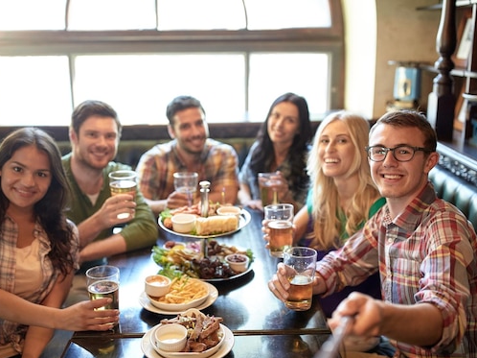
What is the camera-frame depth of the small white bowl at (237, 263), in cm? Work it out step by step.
Opposite edges: (225, 259), (249, 259)
True span across the view ≈ 9.6 cm
Span in pixels = 249 − 225 = 24 px
Focal length ≈ 560 px
Depth = focal length × true span / span in pixels = 560 × 9.6 / 24 = 224.0 cm
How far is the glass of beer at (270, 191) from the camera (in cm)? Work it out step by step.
Opposite edges: (268, 172), (269, 205)
True span across the view ≈ 16.3 cm
Span in pixels = √((269 − 268)² + (205 − 172)²) = 33 px
Depth = focal length × true span / span in pixels = 560 × 16.3 / 33 = 276.6 cm
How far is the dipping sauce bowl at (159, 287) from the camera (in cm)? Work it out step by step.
Opposite edges: (144, 284), (171, 284)
True span across the view ≈ 9.1 cm
Span in pixels = 171 − 144 = 27 px
Depth = focal length × true span / span in pixels = 560 × 9.1 / 27 = 188.7 cm
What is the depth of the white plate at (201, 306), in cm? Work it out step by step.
Opposite edges: (139, 304), (218, 292)
True span across the view ≈ 26.7 cm
Span in pixels = √((218 − 139)² + (304 − 292)²) = 80 px
Depth = focal length × true span / span in pixels = 560 × 26.7 / 80 = 186.9 cm
